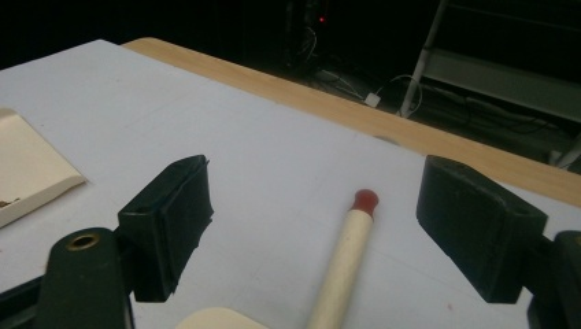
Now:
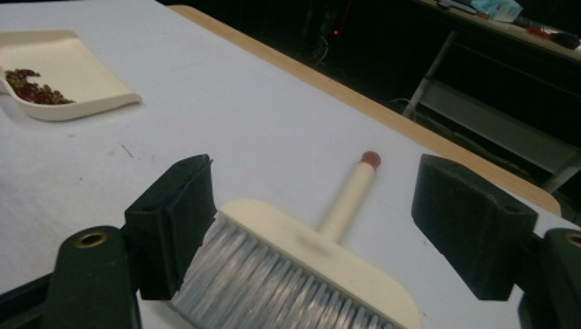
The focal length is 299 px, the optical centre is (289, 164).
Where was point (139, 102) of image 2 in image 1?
[84, 182]
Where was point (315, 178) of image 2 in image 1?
[300, 239]
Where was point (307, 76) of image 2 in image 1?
[285, 92]
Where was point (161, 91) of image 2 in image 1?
[111, 159]
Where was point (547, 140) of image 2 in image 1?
[574, 88]
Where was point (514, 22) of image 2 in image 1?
out of view
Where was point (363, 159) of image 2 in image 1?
[356, 203]
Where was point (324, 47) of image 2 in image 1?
[312, 37]
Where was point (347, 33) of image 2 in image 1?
[333, 18]
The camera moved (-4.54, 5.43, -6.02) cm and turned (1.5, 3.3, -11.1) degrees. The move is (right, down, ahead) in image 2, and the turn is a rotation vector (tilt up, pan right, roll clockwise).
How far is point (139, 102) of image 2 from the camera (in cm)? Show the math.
In image 1: (84, 182)
Lens distortion: small
With the camera's turn undone = (84, 182) rotated by (-1.5, -3.3, 11.1) degrees = (57, 147)
Shift in x = 57 - 139 = -82 px
Pixels from centre = 57 - 289 = -232 px
Depth = (focal length · move right - pixels from centre · move ahead) / shift = (299 · (-4.54) - (-232) · (-6.02)) / (-82) = (-1357.46 - 1396.64) / (-82) = -2754.1 / (-82) = 33.6 cm
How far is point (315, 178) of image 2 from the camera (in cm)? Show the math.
In image 1: (300, 239)
Lens distortion: small
With the camera's turn undone = (300, 239) rotated by (-1.5, -3.3, 11.1) degrees = (267, 246)
Shift in y = 246 - 178 = 68 px
Pixels from centre = 246 - 164 = 82 px
Depth = (focal length · move down - pixels from centre · move ahead) / shift = (299 · 5.43 - 82 · (-6.02)) / 68 = (1623.57 - (-493.64)) / 68 = 2117.21 / 68 = 31.1 cm
